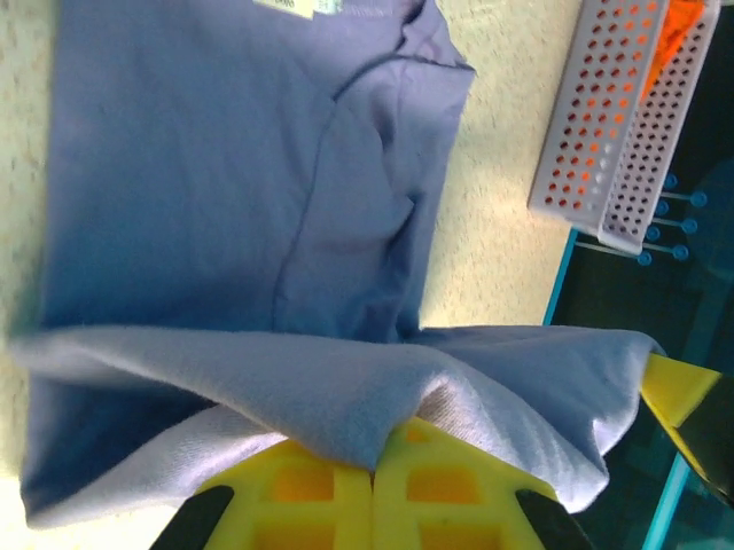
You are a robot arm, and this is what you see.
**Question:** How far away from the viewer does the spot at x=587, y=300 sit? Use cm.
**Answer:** 68 centimetres

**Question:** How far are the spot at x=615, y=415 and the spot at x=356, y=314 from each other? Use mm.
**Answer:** 164 millimetres

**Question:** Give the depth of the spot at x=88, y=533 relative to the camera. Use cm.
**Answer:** 21 centimetres

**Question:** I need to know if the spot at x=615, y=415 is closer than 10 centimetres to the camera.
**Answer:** no

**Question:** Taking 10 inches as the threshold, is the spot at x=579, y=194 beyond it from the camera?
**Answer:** yes

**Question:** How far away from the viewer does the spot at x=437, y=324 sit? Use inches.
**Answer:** 16 inches

